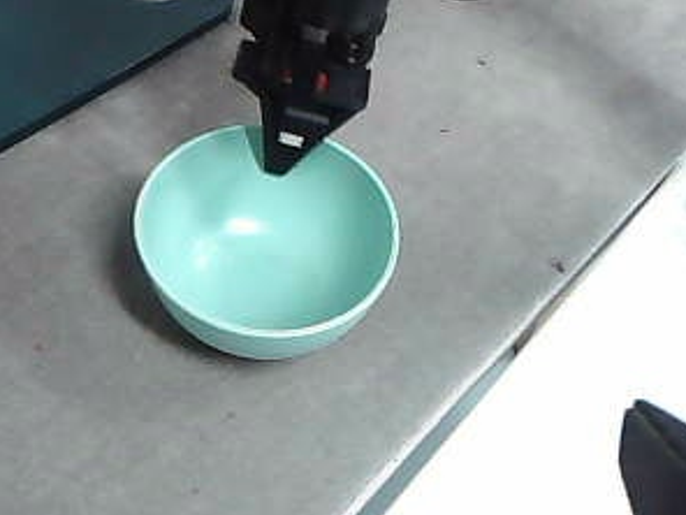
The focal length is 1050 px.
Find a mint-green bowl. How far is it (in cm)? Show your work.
Location: (267, 263)
Endpoints: (135, 222), (393, 268)
Apparent size = sqrt((393 - 135)^2 + (268 - 222)^2) = 262 px
True size ≈ 12.0 cm
Distance from the camera = focal length * true size / apparent size = 1050 * 12.0 / 262 = 48.1 cm
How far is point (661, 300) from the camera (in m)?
0.564
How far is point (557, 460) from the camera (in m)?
0.489
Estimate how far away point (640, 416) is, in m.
0.117
